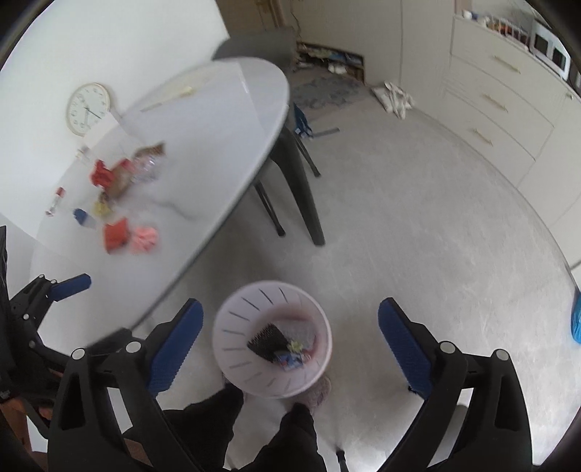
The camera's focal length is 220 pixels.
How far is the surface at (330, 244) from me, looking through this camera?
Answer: about 105.9 centimetres
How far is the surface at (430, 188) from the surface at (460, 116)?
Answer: about 68.7 centimetres
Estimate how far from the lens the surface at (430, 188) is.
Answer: about 108.1 centimetres
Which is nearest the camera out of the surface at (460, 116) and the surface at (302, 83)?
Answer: the surface at (460, 116)
